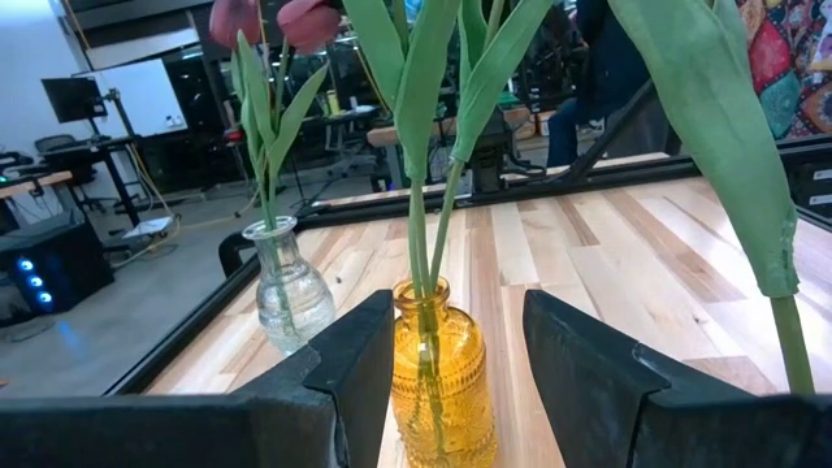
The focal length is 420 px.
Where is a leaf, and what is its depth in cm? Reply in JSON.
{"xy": [423, 72], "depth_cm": 14.5}
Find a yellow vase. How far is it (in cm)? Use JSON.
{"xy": [440, 384], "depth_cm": 23.2}
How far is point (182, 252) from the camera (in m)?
3.565
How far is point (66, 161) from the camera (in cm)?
327.1
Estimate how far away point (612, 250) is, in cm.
51.3
